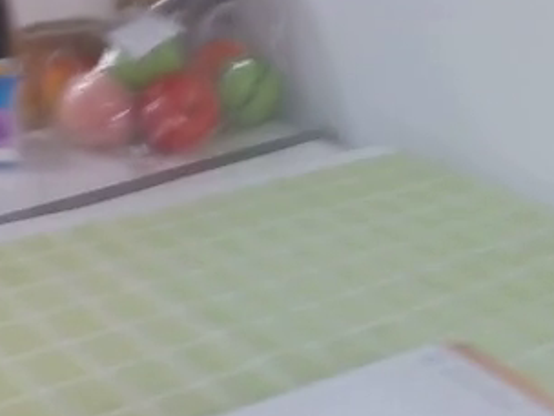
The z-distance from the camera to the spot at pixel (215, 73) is 1195 millimetres.
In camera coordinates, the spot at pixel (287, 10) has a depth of 1259 millimetres.
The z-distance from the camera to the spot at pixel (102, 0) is 1168 millimetres.
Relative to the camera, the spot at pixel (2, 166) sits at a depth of 1089 millimetres.
